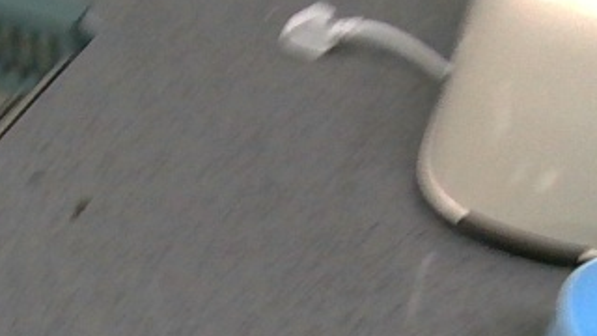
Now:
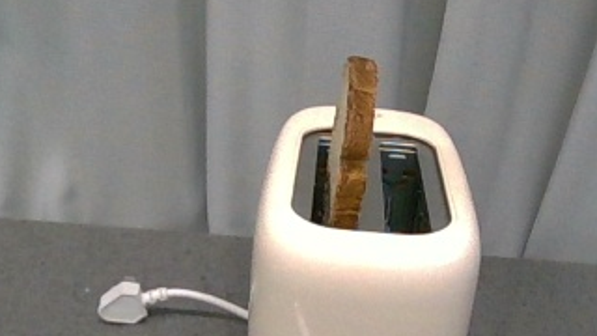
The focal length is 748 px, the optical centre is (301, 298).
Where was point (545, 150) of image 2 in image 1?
out of view
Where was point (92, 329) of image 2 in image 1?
[274, 52]
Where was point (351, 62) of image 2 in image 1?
out of view
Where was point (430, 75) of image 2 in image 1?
out of view
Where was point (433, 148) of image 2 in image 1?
out of view
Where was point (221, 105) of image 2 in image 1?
out of view
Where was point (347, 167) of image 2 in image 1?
out of view
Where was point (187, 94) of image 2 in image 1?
out of view
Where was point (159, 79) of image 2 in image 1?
out of view
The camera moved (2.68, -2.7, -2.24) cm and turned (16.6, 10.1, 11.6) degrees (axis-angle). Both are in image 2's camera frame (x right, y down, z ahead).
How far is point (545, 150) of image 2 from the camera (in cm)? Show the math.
Match in image 1: out of view, so can't triangulate
Estimated depth: about 66.5 cm
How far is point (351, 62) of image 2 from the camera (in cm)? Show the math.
Match in image 1: out of view, so can't triangulate
Estimated depth: about 40.8 cm
